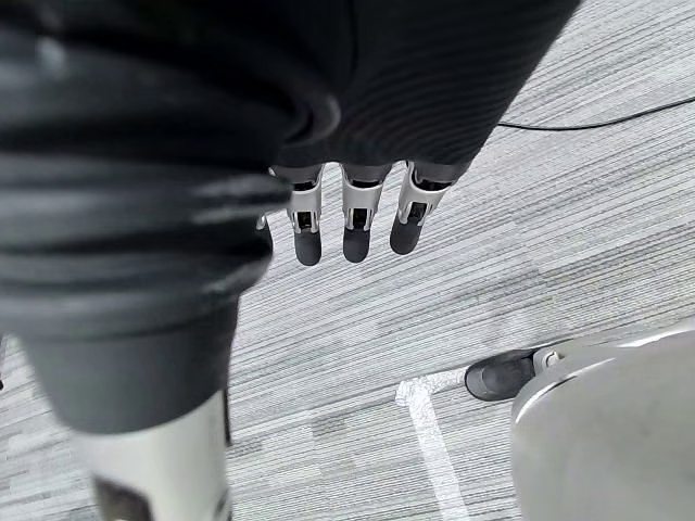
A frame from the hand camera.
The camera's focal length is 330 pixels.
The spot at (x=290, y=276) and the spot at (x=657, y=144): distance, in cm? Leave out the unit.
65.3
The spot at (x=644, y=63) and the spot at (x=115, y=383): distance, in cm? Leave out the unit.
78.6
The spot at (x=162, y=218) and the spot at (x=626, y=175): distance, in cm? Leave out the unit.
67.5
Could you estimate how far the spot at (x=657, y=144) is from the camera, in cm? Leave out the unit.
49.1
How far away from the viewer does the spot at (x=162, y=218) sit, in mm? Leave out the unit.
44
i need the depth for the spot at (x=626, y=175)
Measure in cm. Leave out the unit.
50.2
